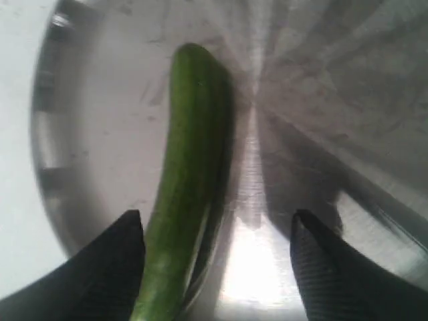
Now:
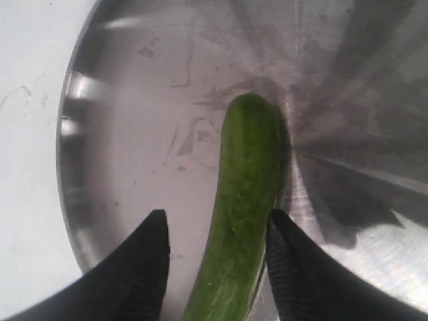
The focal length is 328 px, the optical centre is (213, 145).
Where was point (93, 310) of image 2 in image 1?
on the gripper
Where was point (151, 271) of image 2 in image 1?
on the gripper
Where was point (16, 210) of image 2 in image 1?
out of view
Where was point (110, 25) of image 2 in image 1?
out of view
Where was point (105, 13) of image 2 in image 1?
out of view
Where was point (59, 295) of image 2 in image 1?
on the gripper
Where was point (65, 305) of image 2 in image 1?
on the gripper
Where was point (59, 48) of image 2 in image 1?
out of view
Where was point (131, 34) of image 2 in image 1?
out of view
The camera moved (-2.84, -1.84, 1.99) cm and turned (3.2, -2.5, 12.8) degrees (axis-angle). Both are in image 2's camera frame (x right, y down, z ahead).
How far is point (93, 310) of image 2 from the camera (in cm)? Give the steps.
Same point in image 1: it moves with the camera, so can't triangulate
Depth by eye ~ 6.2 cm
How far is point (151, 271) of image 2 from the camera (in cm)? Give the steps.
Same point in image 1: it moves with the camera, so can't triangulate
Depth by eye ~ 9.1 cm
